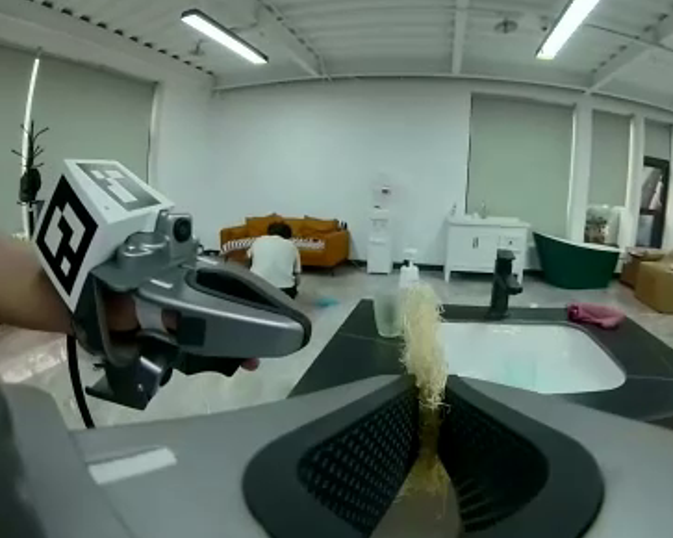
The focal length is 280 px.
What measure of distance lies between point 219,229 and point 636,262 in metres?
6.25

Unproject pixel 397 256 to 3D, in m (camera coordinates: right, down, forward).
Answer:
(0.839, -0.164, 3.862)

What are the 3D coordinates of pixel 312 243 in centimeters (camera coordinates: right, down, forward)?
(-30.6, -31.0, 361.4)

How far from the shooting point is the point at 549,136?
9.190ft

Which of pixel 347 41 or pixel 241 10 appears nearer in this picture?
pixel 241 10

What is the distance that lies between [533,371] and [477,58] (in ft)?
12.53

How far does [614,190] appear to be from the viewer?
2.61 m

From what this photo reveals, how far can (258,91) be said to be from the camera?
13.397 ft

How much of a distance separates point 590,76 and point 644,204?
226.4cm

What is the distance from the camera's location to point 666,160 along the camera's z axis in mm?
2105

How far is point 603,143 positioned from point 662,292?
7.830ft

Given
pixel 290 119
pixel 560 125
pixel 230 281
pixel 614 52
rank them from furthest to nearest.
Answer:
pixel 290 119
pixel 560 125
pixel 614 52
pixel 230 281

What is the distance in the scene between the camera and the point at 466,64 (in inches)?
108.02

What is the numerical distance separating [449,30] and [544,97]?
1730mm

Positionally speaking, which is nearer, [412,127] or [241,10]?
[241,10]

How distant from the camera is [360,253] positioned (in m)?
4.04

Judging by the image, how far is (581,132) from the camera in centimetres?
254.6

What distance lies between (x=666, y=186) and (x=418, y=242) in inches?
167.54

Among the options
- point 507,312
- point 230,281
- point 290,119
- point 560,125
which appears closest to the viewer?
point 230,281

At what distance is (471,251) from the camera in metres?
3.07

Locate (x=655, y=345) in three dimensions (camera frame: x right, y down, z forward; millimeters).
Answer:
(712, 217, 371)

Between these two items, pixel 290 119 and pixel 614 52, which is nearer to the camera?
pixel 614 52

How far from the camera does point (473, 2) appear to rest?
163.0 cm
